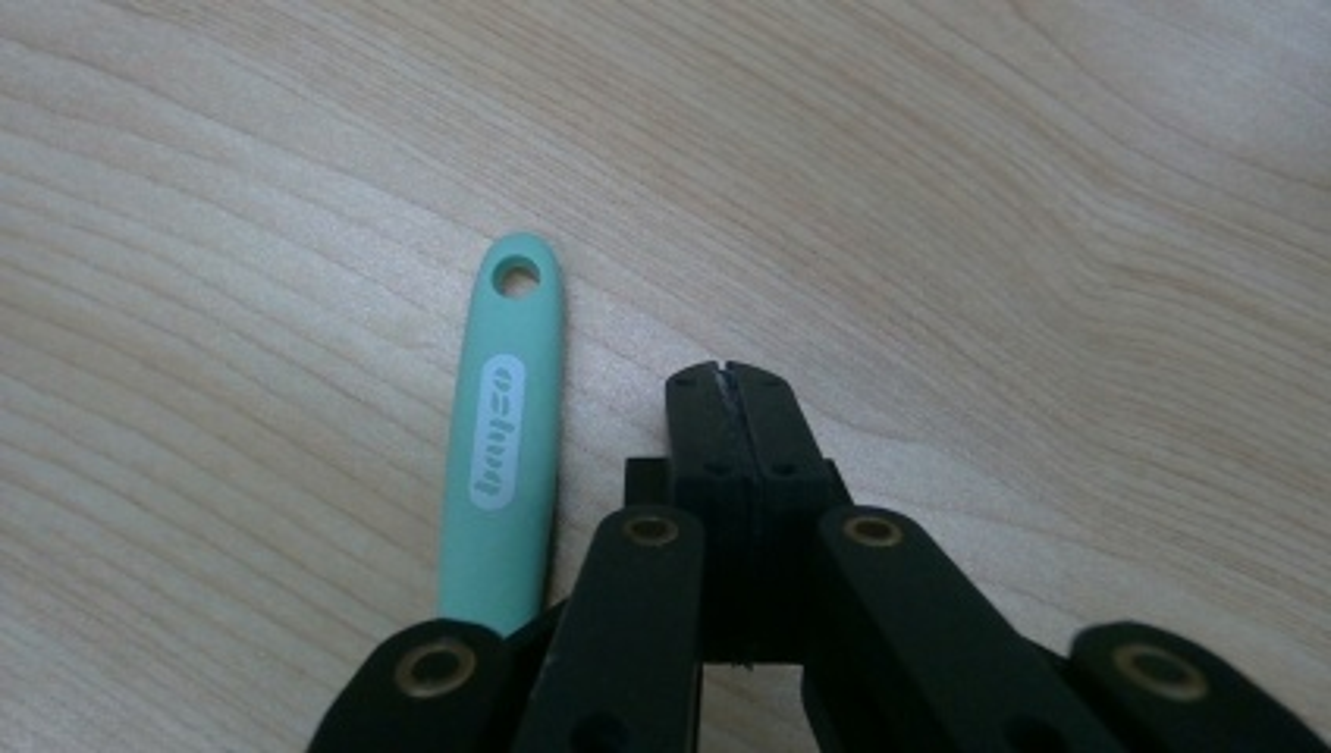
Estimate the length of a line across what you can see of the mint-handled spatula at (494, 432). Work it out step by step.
True size ≈ 1.7 cm
Edge pixels: (450, 428), (556, 438)
Apparent size = √((556 - 450)² + (438 - 428)²) = 106 px
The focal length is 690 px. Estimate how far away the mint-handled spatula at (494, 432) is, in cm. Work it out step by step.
Depth = focal length · true size / apparent size = 690 · 1.7 / 106 = 11.1 cm
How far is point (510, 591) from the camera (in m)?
0.104
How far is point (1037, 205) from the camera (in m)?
0.127
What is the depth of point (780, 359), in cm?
12.0
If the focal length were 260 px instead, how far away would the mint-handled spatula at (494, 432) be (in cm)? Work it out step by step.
Depth = focal length · true size / apparent size = 260 · 1.7 / 106 = 4.2 cm
